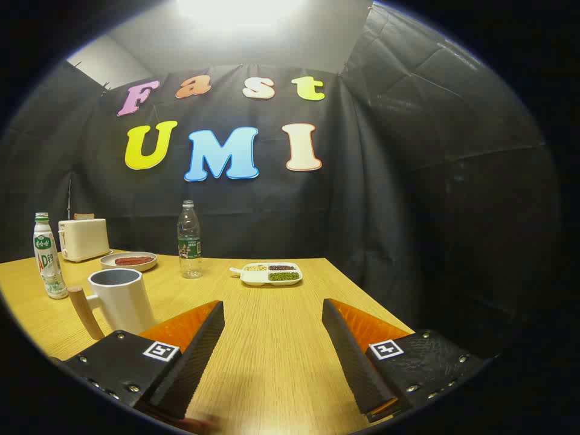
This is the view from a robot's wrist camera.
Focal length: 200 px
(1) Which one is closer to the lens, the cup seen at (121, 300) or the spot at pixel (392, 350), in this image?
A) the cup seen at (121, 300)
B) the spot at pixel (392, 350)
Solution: B
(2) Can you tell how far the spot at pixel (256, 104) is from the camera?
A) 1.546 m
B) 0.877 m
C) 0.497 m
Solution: B
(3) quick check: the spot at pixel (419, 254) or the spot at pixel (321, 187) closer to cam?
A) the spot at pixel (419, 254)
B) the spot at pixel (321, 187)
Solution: A
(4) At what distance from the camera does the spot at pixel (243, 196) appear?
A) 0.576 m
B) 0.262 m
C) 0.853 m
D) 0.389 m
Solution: C
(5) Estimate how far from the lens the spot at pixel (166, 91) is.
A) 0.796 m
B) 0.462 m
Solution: A
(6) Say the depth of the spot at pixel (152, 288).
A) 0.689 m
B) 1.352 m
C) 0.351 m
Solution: C
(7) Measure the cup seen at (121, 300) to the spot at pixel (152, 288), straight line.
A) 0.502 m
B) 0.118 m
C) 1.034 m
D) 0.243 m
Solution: D
